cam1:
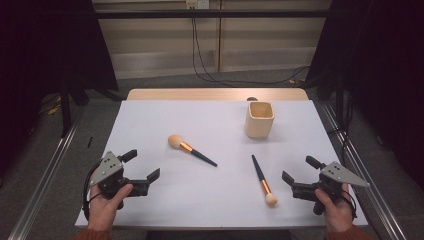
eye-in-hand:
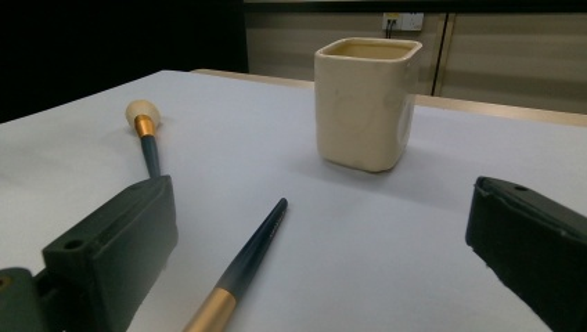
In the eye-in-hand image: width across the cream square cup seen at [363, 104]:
3.5 inches.
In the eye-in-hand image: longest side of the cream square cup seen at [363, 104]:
5.2 inches.
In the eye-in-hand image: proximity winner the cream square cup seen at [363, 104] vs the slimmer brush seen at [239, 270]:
The slimmer brush.
